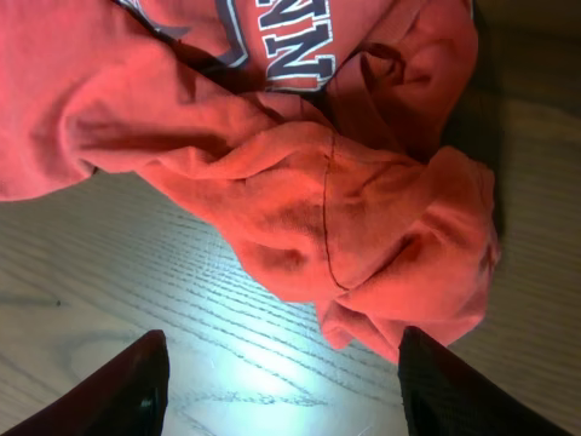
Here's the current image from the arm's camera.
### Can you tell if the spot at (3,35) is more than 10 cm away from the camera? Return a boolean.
true

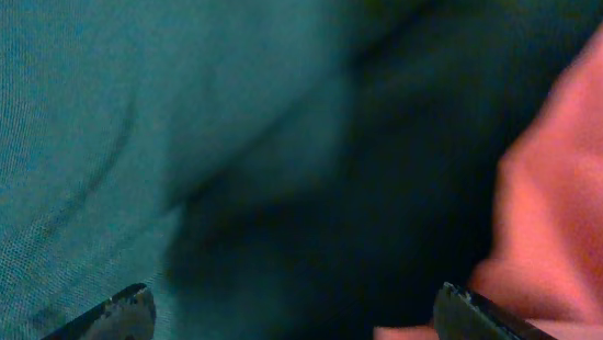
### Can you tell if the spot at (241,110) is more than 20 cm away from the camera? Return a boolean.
false

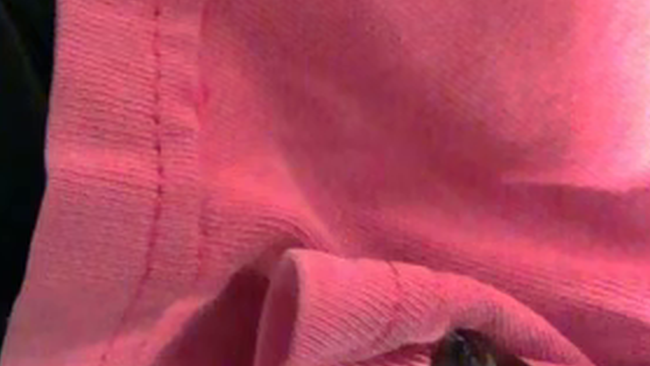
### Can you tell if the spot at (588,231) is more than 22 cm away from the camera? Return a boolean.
false

